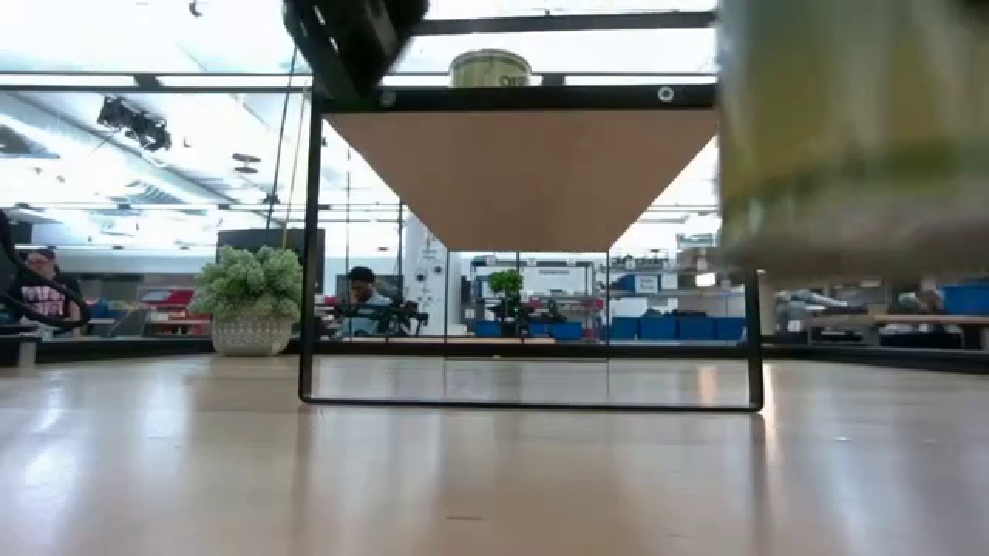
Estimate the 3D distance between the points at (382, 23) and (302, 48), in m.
0.04
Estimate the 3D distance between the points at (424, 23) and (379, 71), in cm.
2.8
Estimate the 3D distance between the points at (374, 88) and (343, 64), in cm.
2.6
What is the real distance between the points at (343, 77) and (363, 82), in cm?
0.7
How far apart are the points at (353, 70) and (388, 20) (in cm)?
3.5
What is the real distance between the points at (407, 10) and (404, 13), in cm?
0.2
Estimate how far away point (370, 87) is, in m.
0.18
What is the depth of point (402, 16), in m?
0.20
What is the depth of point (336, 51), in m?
0.16
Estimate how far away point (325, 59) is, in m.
0.16
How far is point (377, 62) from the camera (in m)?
0.19
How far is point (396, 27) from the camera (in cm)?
18.9
